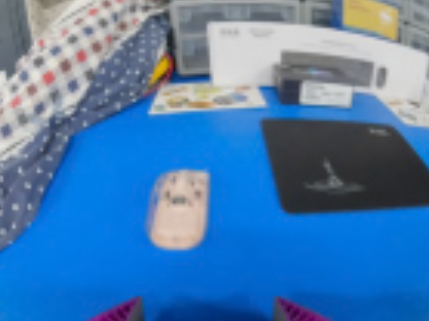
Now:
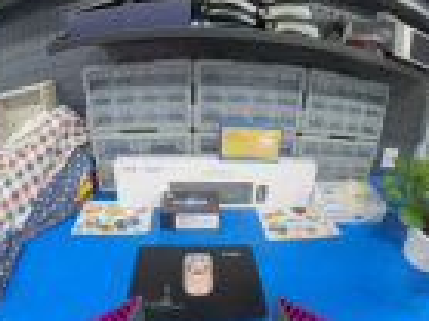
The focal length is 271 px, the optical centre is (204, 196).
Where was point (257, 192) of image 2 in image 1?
[377, 75]
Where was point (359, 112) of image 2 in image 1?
out of view
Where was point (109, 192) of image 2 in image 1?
[192, 75]
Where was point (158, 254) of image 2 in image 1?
[294, 127]
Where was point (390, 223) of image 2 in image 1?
out of view
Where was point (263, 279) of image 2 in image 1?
[424, 161]
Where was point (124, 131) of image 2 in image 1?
out of view
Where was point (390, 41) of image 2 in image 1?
out of view
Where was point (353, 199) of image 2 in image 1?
out of view
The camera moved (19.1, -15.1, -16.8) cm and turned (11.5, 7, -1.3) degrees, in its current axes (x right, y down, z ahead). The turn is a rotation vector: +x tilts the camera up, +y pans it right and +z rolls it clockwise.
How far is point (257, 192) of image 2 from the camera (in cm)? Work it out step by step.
In image 1: (377, 75)
Lens distortion: too large to triangulate
Estimated depth ≈ 72.8 cm
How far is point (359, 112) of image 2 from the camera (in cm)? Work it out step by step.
In image 1: out of view, so can't triangulate
Estimated depth ≈ 66.6 cm
